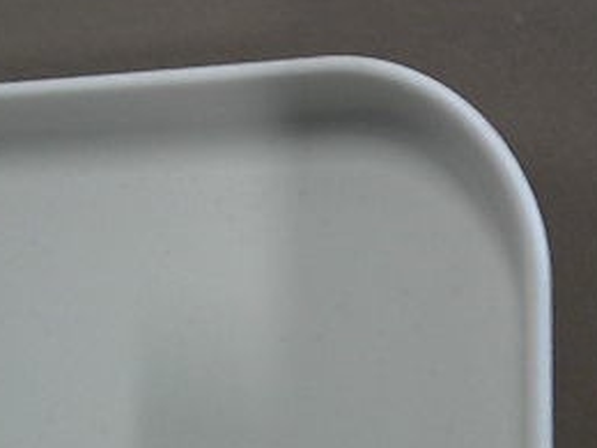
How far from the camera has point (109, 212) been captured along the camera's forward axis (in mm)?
204

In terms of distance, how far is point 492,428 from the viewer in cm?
16.8

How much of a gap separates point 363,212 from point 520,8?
0.142 ft

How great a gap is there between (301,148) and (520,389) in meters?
0.057

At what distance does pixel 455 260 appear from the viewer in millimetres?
174

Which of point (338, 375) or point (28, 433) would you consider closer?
point (338, 375)

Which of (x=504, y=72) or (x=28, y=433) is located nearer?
(x=504, y=72)

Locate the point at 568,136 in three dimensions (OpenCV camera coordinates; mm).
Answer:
(43, -14, 167)

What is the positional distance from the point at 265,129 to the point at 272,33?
0.018 metres

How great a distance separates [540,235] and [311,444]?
0.054 m

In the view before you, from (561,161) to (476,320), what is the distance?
0.029 m

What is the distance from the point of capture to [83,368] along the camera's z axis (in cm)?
20.4

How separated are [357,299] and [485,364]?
0.025 metres

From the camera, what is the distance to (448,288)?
0.174 metres

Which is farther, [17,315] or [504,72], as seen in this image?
[17,315]

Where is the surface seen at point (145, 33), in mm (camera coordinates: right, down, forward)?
(-28, -36, 205)

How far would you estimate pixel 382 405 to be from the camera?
0.177m

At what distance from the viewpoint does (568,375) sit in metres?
0.164

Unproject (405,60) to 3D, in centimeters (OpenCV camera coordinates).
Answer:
(1.8, -2.8, 18.1)

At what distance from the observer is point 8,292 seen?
0.212 meters

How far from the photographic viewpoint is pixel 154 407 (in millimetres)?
197
